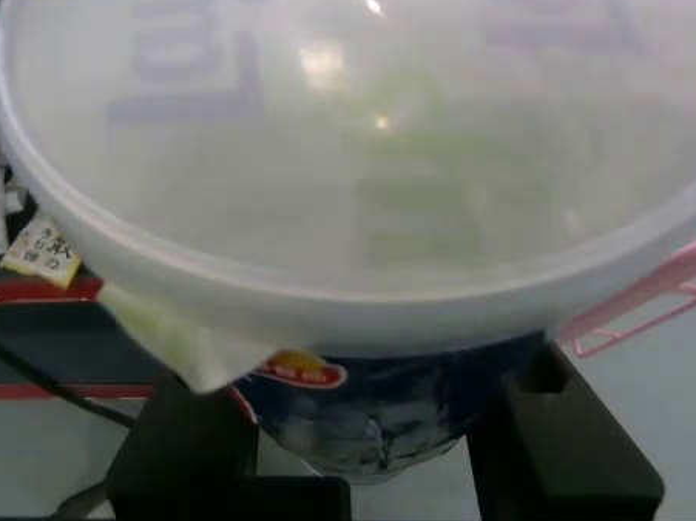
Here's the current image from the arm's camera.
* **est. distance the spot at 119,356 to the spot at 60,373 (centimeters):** 14
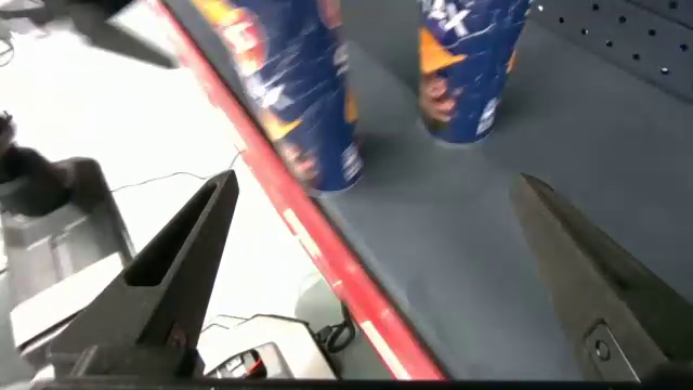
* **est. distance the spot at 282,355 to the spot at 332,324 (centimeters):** 23
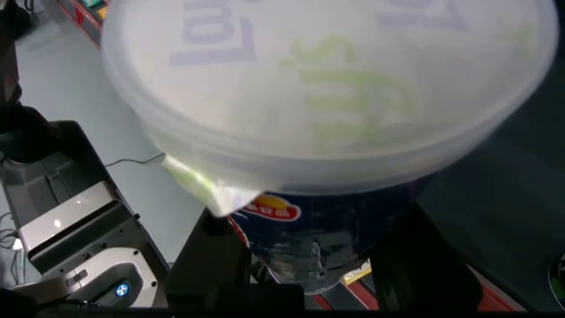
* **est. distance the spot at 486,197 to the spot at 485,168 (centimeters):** 3
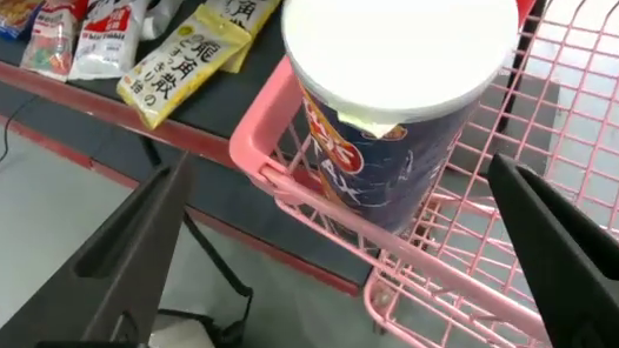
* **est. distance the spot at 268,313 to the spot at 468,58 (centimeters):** 90
